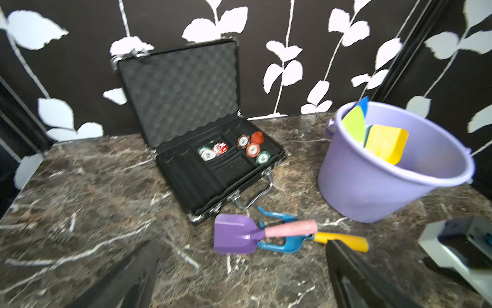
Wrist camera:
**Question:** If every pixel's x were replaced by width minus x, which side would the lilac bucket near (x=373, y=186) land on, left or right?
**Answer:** Left

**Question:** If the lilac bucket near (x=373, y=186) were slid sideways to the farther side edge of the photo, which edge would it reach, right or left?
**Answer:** Left

